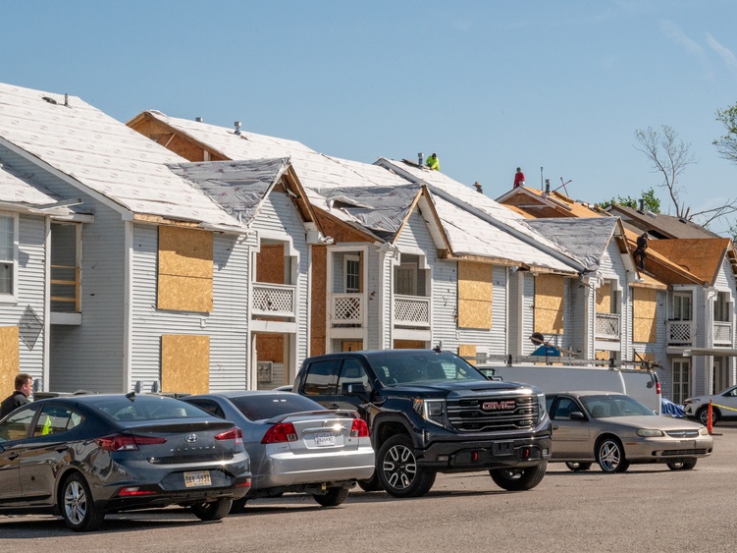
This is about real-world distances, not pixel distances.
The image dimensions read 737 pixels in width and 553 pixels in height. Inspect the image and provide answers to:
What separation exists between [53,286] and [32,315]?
2.69 meters

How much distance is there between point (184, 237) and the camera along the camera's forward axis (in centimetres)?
3735

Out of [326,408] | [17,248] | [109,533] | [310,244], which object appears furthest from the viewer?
[310,244]

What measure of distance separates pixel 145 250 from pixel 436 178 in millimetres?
25275

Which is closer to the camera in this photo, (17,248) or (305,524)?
(305,524)

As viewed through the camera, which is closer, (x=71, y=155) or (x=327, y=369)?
(x=327, y=369)

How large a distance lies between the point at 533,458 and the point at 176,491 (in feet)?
20.3

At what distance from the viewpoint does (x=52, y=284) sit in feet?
120

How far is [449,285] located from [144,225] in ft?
48.5

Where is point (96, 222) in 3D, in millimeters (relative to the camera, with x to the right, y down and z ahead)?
(-6869, -1364, 35890)

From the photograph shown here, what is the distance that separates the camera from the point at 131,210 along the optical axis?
34914 mm

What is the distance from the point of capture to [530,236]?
54.5 metres

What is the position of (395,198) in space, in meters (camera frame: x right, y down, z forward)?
(0.89, -2.51, 45.93)

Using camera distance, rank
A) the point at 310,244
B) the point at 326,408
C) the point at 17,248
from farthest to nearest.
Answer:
the point at 310,244, the point at 17,248, the point at 326,408

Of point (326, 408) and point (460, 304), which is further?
point (460, 304)

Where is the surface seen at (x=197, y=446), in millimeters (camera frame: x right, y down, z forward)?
(-1919, 1908, 15950)

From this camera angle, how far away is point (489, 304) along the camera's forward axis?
5010 centimetres

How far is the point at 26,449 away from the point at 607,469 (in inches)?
489

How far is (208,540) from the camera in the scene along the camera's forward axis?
46.6 feet

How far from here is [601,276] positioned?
5550 centimetres

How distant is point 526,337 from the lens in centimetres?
5187

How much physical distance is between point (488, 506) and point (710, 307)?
1885 inches

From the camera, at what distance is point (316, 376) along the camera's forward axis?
2158 cm
